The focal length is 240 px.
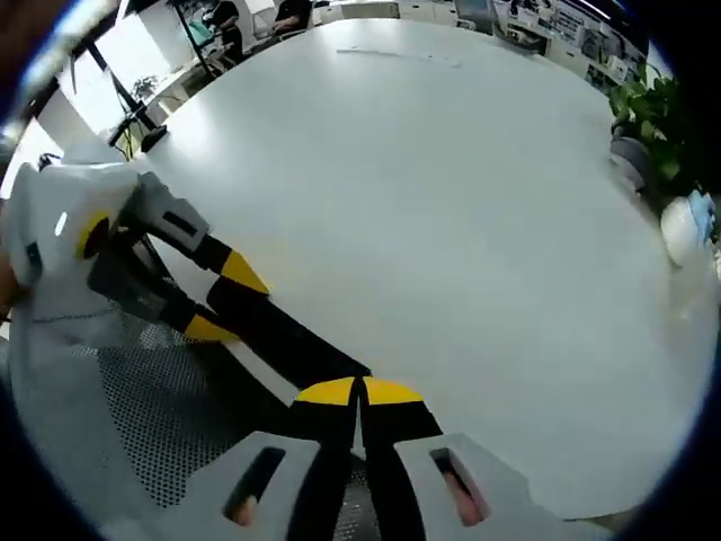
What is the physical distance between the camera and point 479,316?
155mm

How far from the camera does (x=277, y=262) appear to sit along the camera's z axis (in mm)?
194

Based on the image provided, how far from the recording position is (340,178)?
21.7 cm

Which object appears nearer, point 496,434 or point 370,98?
point 496,434

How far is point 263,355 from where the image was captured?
0.523 ft

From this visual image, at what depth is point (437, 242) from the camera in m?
0.179

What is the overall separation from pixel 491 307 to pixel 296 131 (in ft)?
0.955

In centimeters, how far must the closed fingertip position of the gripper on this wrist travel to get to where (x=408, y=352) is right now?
3.6

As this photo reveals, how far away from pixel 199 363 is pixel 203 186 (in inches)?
8.92

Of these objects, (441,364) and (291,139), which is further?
(291,139)

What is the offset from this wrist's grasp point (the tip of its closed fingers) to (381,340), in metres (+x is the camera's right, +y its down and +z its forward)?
(0.005, -0.005, 0.032)

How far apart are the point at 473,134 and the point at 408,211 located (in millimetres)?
143

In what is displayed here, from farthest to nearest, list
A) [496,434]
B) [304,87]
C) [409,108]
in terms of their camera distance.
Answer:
[304,87] > [409,108] > [496,434]

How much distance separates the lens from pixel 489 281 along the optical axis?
16.2 centimetres

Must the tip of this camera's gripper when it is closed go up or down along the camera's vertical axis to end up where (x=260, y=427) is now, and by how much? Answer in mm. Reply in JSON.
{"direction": "down", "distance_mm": 60}

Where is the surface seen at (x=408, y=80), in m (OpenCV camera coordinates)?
(0.080, -0.297, 0.280)

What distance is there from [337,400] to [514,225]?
19.5 cm

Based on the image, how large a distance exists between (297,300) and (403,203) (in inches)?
4.70

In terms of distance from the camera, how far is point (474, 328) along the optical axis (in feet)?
0.499

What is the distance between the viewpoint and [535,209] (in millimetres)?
176

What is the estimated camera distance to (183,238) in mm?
123

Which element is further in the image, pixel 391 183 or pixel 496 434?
pixel 391 183

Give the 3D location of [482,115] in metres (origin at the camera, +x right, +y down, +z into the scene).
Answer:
(0.164, -0.202, 0.231)

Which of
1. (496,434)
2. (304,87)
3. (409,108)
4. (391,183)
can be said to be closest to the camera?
(496,434)

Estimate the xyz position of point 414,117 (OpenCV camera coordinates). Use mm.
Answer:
(68, -183, 239)

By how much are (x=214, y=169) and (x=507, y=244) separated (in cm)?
35.7

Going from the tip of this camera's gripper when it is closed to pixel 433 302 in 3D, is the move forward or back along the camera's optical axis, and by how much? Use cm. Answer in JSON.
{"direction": "forward", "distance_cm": 3.6}
